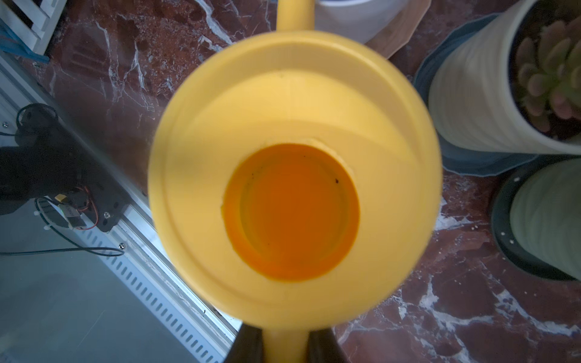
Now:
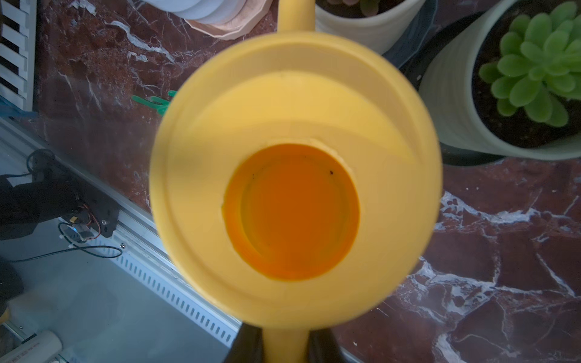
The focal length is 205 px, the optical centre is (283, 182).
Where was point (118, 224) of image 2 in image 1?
[122, 220]
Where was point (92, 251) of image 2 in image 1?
[75, 240]
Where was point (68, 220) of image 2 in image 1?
[53, 196]
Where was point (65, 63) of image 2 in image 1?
[109, 16]
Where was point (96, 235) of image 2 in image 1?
[90, 226]
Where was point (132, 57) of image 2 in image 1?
[205, 44]
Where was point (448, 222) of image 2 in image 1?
[498, 318]
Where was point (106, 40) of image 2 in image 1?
[177, 12]
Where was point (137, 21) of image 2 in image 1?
[225, 7]
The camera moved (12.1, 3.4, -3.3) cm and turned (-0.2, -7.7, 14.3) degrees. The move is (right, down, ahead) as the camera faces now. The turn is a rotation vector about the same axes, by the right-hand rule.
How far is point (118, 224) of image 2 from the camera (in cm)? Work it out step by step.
Same point in image 1: (122, 220)
Lens distortion: small
Corrected for the turn = (122, 220) rotated by (0.2, 7.7, -14.3) degrees = (175, 248)
Shift in x = 175 - 118 = 57 px
Pixels from centre = 175 - 283 = -108 px
Depth = (focal length × move right - pixels from centre × move ahead) / shift = (205 × 12.1 - (-108) × (-3.3)) / 57 = (2480.5 - 356.4) / 57 = 2124.1 / 57 = 37.3 cm
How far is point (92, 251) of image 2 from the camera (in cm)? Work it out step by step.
Same point in image 1: (75, 240)
Lens distortion: small
Corrected for the turn = (75, 240) rotated by (0.2, 7.7, -14.3) degrees = (142, 274)
Shift in x = 142 - 92 = 50 px
Pixels from centre = 142 - 283 = -141 px
Depth = (focal length × move right - pixels from centre × move ahead) / shift = (205 × 12.1 - (-141) × (-3.3)) / 50 = (2480.5 - 465.3) / 50 = 2015.2 / 50 = 40.3 cm
